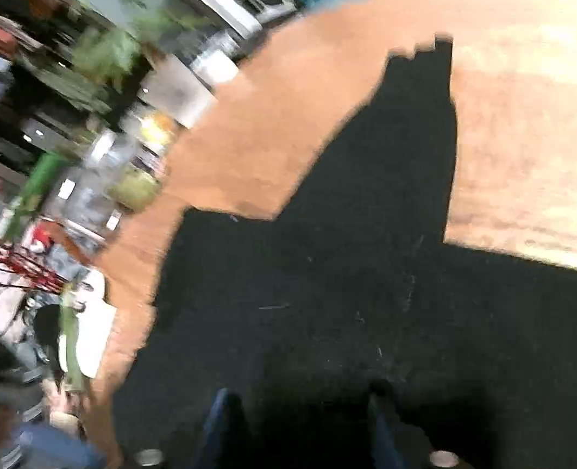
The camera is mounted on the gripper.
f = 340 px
(1) Looking at this photo, what's the depth of the point at (145, 314)? (Unit: millimeters)
Solution: 286 millimetres
(2) Guess how far the point at (210, 114) is from the lens. (Unit: millimeters)
Solution: 485 millimetres
(3) So is the point at (425, 222) further from the camera than 300 millimetres, would you say? Yes or no?
Solution: no
(4) distance camera the point at (528, 411)
(Unit: millimeters)
Solution: 89 millimetres
(5) From the camera, how far is the point at (395, 363)? (Unit: millimeters)
Solution: 130 millimetres
